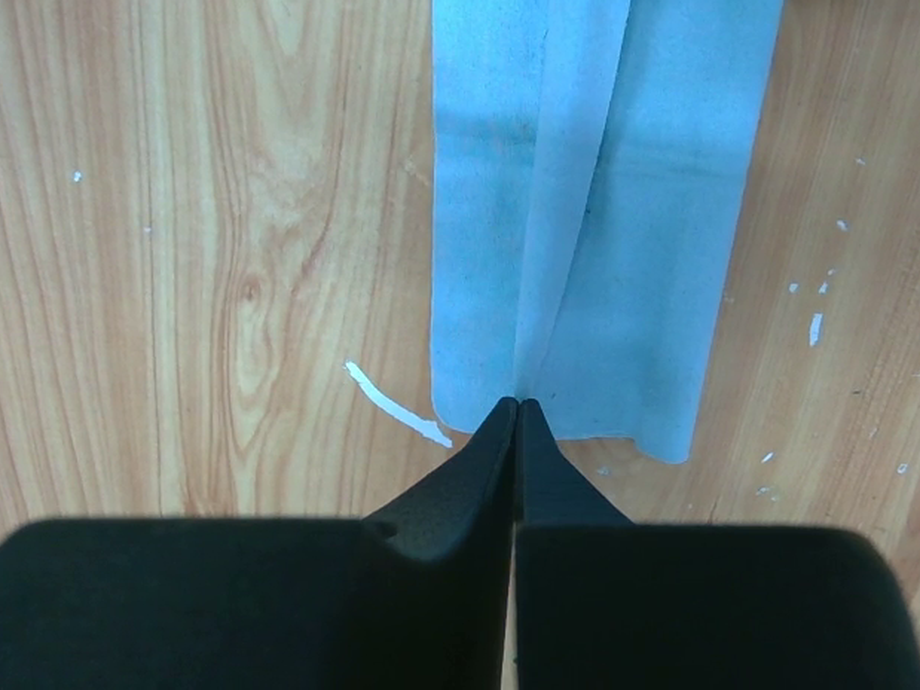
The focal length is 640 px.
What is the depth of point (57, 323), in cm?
14.7
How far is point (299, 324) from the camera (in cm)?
15.1
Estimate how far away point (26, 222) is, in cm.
13.8
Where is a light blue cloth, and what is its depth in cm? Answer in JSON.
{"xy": [595, 147], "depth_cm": 13.8}
